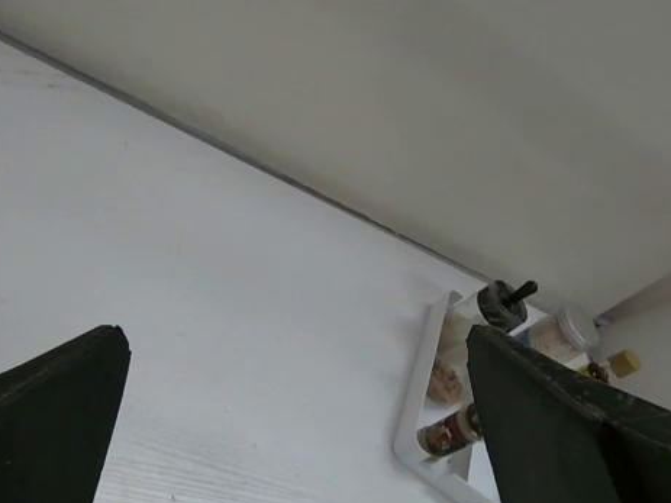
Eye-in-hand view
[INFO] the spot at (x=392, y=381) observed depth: 65.3 cm
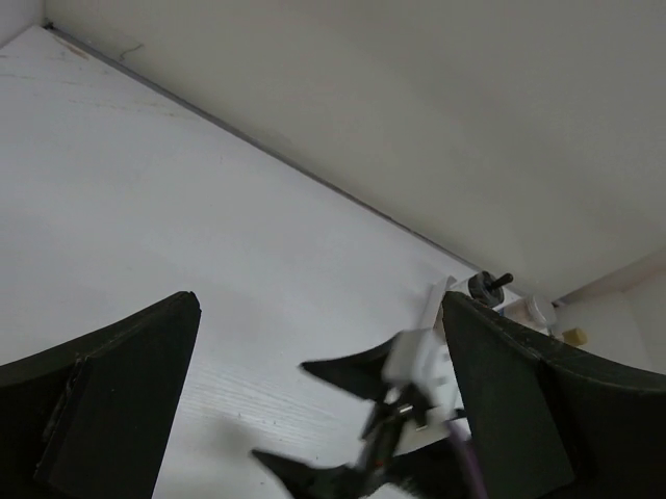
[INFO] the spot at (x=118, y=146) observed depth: 52.7 cm
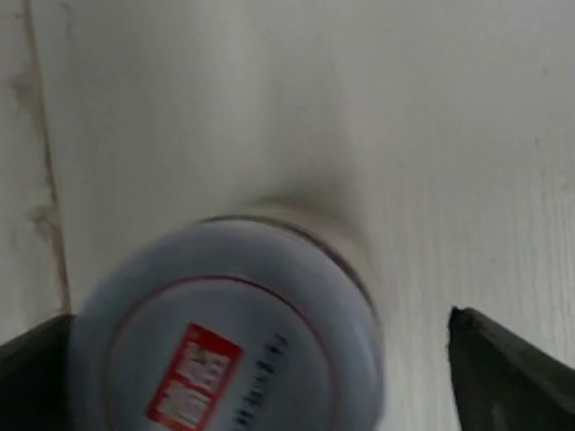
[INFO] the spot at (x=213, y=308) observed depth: 12.3 cm
